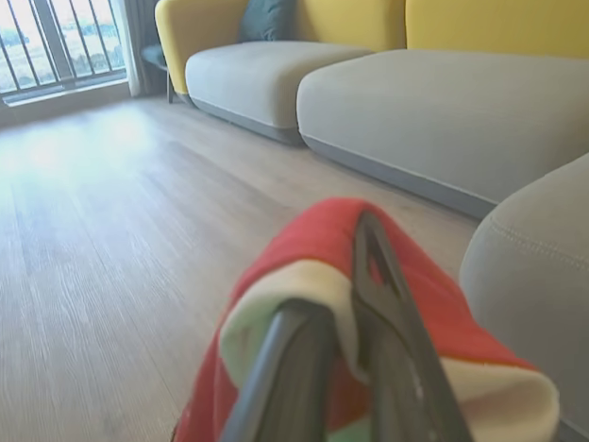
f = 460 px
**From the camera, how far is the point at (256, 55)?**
About 2.13 m.

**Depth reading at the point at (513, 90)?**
About 1.03 m.

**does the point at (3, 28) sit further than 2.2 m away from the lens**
Yep.

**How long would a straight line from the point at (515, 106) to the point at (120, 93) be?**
About 3.18 m.

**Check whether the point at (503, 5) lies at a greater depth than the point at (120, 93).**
Nope.

